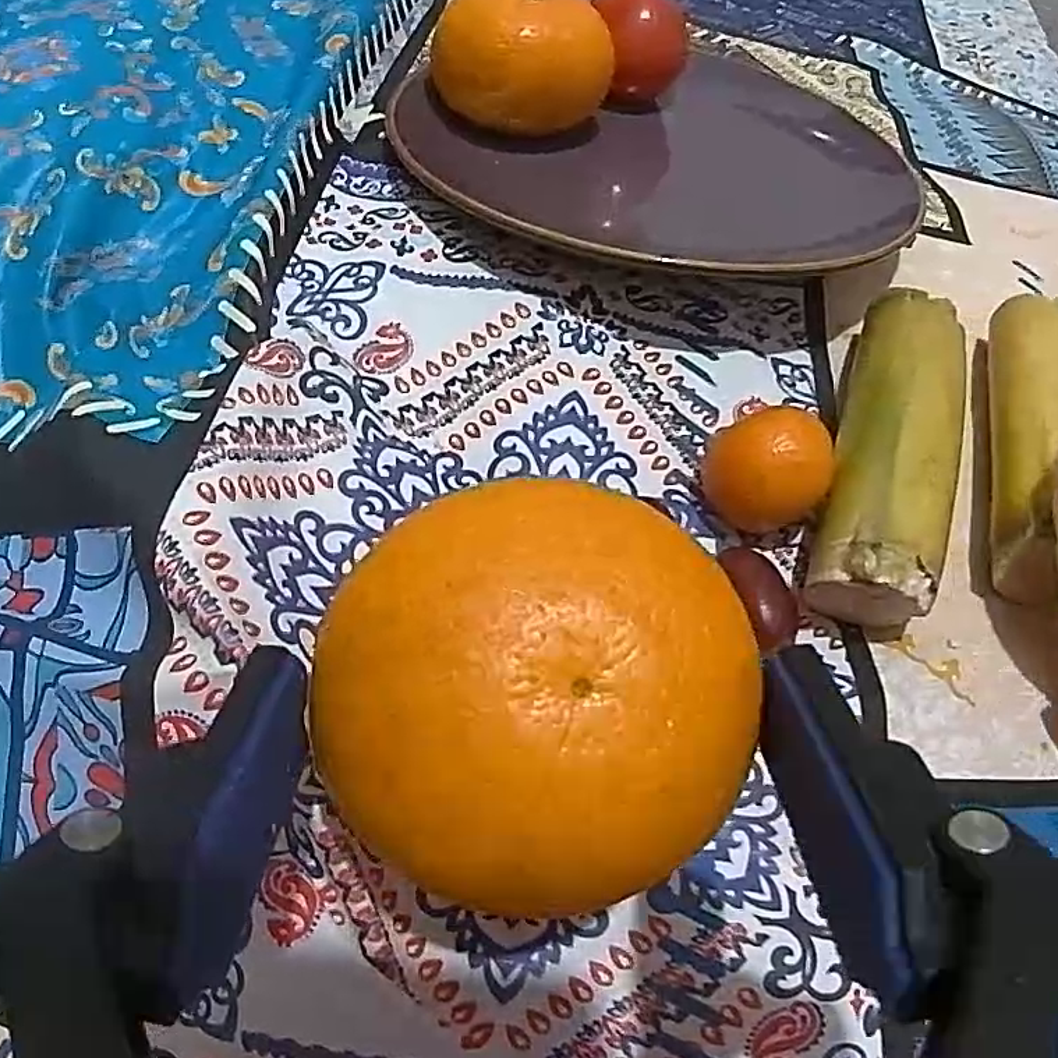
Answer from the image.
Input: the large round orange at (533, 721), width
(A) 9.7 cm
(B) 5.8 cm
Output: B
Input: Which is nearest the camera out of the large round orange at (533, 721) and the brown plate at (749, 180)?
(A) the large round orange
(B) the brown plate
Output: A
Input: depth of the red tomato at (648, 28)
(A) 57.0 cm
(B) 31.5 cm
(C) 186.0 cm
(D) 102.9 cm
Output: B
